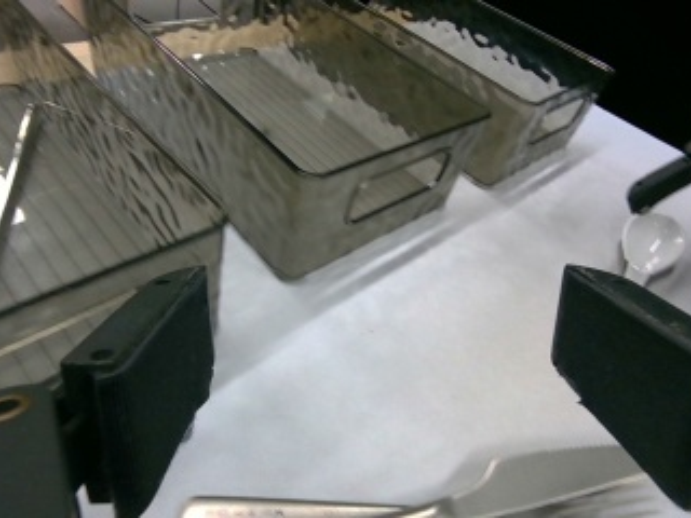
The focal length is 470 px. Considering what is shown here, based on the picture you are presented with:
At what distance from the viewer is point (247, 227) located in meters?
0.269

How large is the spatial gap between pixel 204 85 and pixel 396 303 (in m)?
0.158

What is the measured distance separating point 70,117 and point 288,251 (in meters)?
0.157

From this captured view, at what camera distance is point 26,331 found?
0.142 meters

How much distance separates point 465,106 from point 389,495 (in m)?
0.233

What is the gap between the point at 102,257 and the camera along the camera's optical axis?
24.6cm

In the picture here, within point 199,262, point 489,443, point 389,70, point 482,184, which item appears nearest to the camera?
point 199,262

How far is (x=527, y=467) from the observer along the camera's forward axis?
0.203 metres

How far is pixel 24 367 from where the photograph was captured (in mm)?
199

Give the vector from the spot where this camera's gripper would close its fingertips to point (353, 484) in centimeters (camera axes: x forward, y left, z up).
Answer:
(8.4, 0.7, -8.8)

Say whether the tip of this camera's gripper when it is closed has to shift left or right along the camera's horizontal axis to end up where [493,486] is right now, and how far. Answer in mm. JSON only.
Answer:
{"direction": "right", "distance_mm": 52}

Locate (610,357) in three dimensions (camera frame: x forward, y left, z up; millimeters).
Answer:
(82, -47, -17)

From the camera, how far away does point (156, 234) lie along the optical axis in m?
0.246

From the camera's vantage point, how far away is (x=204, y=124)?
10.25 inches

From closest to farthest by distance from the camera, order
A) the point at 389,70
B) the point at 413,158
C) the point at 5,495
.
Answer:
the point at 5,495
the point at 413,158
the point at 389,70

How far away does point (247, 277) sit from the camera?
0.261 metres

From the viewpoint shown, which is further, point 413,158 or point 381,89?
point 381,89

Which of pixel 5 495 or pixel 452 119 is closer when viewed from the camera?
pixel 5 495

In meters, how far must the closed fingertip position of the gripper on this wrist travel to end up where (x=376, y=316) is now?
0.150

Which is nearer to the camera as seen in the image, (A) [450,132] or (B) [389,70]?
(A) [450,132]

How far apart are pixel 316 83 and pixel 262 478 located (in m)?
0.321

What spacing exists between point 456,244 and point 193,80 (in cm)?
19.1

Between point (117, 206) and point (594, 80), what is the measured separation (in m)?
0.378

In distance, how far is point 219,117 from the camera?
9.66 inches

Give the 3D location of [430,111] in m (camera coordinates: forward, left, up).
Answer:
(0.325, -0.059, 0.103)

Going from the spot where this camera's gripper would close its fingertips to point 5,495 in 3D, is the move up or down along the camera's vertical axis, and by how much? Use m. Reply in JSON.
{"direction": "down", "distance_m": 0.016}

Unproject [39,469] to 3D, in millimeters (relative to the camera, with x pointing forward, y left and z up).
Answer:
(50, 33, -23)
